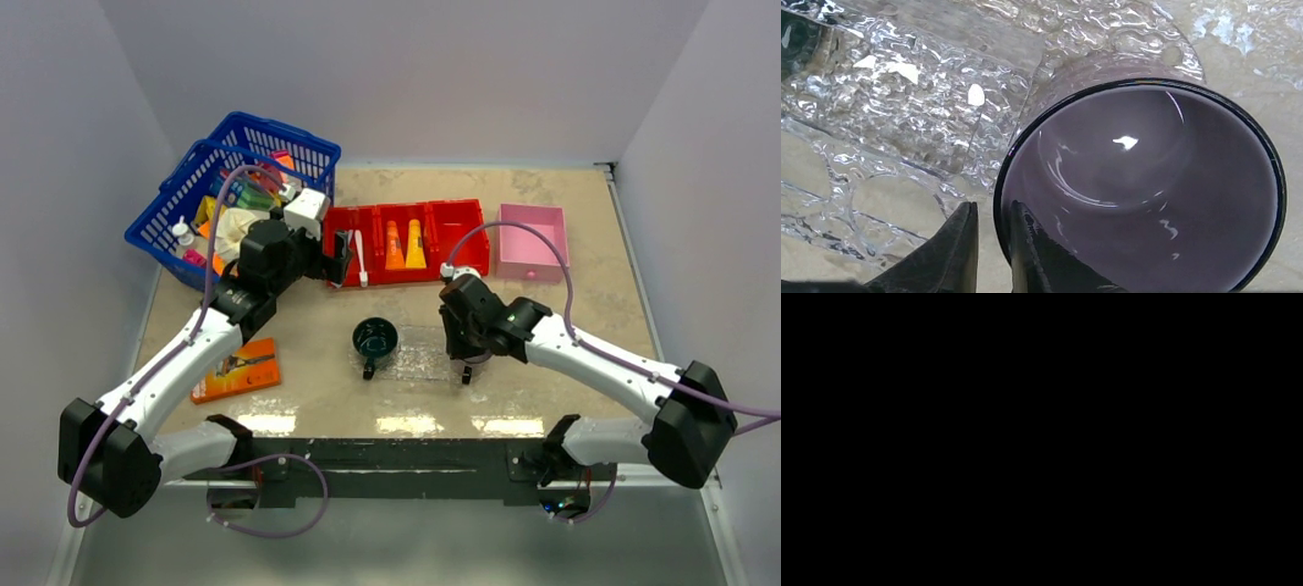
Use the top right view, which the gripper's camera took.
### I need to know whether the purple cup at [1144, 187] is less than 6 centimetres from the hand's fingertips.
no

